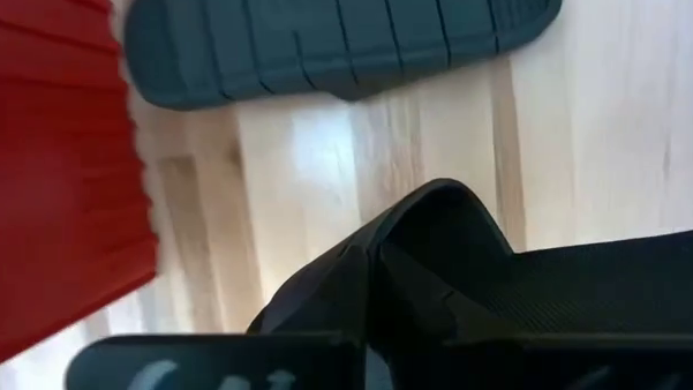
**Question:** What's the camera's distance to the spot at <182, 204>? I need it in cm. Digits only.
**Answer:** 31.0

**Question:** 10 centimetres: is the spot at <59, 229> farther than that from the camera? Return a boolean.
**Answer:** true

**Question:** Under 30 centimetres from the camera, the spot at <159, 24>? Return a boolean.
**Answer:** true

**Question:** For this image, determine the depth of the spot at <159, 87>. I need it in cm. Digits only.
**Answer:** 21.4

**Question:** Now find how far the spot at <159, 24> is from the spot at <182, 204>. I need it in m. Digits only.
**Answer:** 0.149

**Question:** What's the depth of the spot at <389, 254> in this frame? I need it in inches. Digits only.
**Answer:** 3.8

